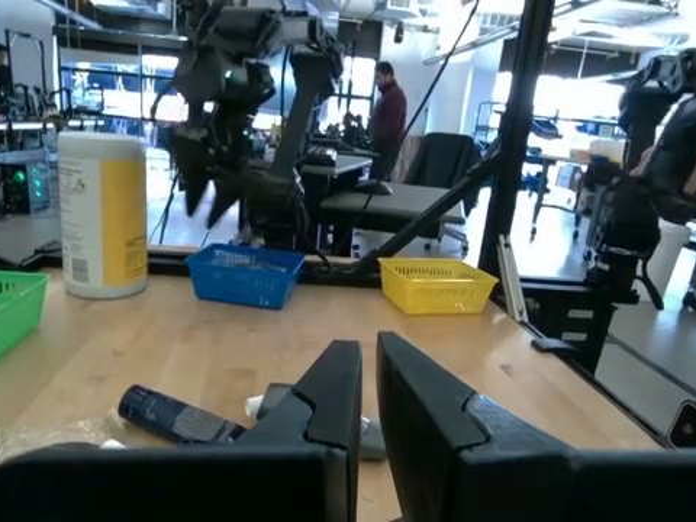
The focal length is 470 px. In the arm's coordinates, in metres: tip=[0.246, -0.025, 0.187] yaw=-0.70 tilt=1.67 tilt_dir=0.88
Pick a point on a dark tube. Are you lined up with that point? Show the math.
Dark tube: pixel (179, 415)
Going straight down, the gripper lands: below the picture
Gap right in the picture ≈ -0.107 m
Gap up in the picture ≈ 0.221 m
Picture right, in the arm's axes = (cos(yaw), sin(yaw)) = (cos(-0.70), sin(-0.70)) = (0.765, -0.644)
Picture up, in the arm's axes = (-sin(yaw), cos(yaw)) = (0.644, 0.765)
Move = gap right · picture right + gap up · picture up = -0.107 · (0.765, -0.644) + 0.221 · (0.644, 0.765) = (0.060, 0.238) m
Goal = tip + move = (0.246, -0.025) + (0.060, 0.238) = (0.306, 0.213) m
Length of the move = √(0.060² + 0.238²) = 0.245 m
Lined up (within 0.02 m)? 0.245 ≥ 0.02, so no
